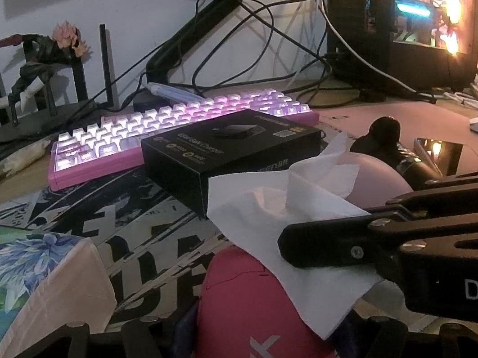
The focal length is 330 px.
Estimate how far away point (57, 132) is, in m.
0.403
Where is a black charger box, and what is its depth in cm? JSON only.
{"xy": [246, 141], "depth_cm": 27.0}
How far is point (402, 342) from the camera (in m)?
0.082
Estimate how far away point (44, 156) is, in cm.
36.7
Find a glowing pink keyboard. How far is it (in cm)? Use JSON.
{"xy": [96, 151], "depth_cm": 30.8}
